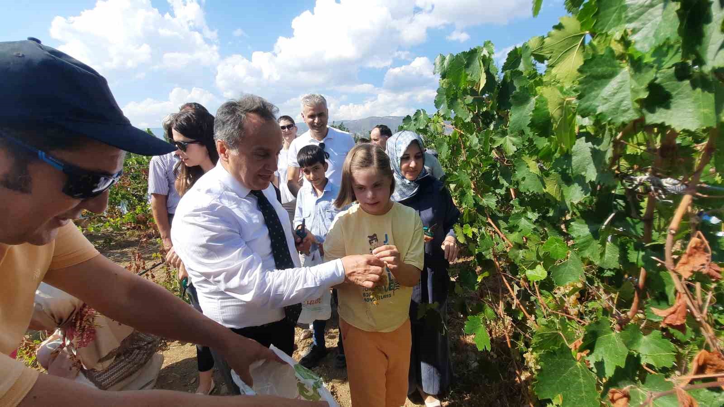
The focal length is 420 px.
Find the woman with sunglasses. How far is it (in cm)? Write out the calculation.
Pixel: (186, 174)
Edges: (192, 109), (201, 392)
Size in pixels = √((201 − 192)² + (392 − 109)²) = 283 px
True size ≈ 163.6 cm
Depth = focal length × true size ÷ size in pixels = 420 × 163.6 ÷ 283 = 242.8 cm
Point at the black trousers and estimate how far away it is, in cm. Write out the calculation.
Pixel: (271, 334)
Edges: (230, 328), (293, 338)
Size in pixels = √((293 − 230)² + (338 − 328)²) = 64 px
True size ≈ 29.0 cm
Depth = focal length × true size ÷ size in pixels = 420 × 29.0 ÷ 64 = 190.3 cm
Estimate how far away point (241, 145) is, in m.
1.713
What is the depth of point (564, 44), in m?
1.057
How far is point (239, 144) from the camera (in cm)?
171.2
